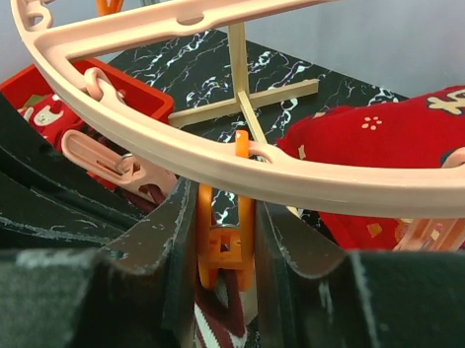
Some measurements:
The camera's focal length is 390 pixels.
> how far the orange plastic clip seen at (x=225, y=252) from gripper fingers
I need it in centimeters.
Distance is 3.6 centimeters.
